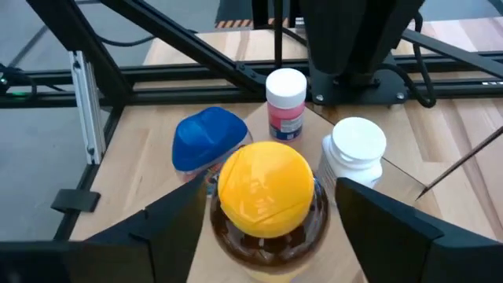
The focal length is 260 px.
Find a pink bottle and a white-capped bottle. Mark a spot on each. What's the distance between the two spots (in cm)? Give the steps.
Pink bottle: pixel (286, 98), depth ≈ 24.1 cm
White-capped bottle: pixel (355, 149), depth ≈ 18.4 cm
Offset across the image ≈ 6.3 cm
Depth offset = 24.1 − 18.4 = 5.7 cm
Distance = √(offset across the image² + depth offset²) = √(6.3² + 5.7²) = 8.5 cm
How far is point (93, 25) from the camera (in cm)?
34.7
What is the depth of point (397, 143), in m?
0.33
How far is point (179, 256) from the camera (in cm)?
7.6
